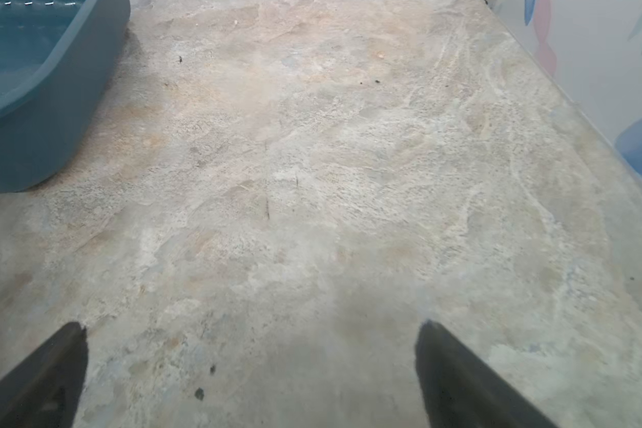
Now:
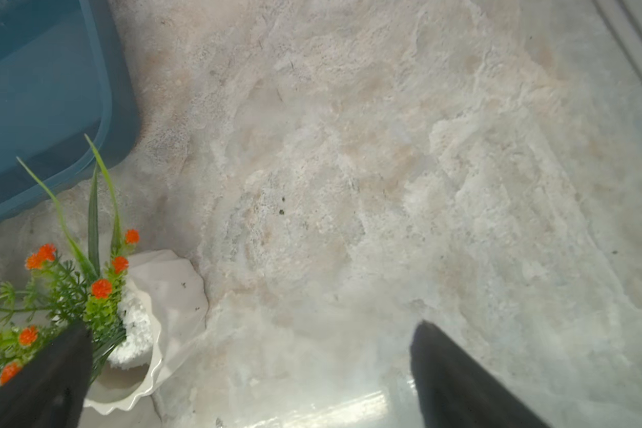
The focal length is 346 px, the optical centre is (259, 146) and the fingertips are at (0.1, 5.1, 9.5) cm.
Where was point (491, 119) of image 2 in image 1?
[589, 378]
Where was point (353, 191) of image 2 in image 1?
[339, 411]
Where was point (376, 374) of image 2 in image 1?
out of view
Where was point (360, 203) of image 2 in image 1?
out of view
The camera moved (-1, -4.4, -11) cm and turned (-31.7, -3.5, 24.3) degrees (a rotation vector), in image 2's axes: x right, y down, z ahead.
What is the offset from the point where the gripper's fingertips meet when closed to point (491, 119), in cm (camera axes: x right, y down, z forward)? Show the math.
Match in image 1: (589, 378)
Lens distortion: small
Without the rotation = (589, 378) rotated by (31.7, 3.5, -24.3) degrees = (626, 23)
Shift in x = 626 − 491 = 135 px
Pixels from centre = 626 − 259 = 367 px
Depth = (focal length × move right − pixels from centre × move ahead) / shift = (346 × (-1) − 367 × (-11)) / 135 = (-346 − (-4037)) / 135 = 3691 / 135 = 27.3 cm
Right of the camera ≈ 18.4 cm
Down from the camera ≈ -2.0 cm
From the fingertips = (right, down, depth) − fingertips = (18.4, -2.0, 27.3) − (0.1, 5.1, 9.5) = (18.3, -7.1, 17.8) cm
Would the fingertips close on that exact spot? no
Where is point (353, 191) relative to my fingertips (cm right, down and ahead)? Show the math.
Match in image 1: (339, 411)
Lens distortion: small, but non-square pixels can throw off triangulation
Estimated depth ≈ 28.7 cm
Right of the camera ≈ 7.8 cm
Down from the camera ≈ 3.5 cm
From the fingertips = (right, down, depth) − fingertips = (7.8, 3.5, 28.7) − (0.1, 5.1, 9.5) = (7.7, -1.6, 19.2) cm
Would the fingertips close on that exact spot? no
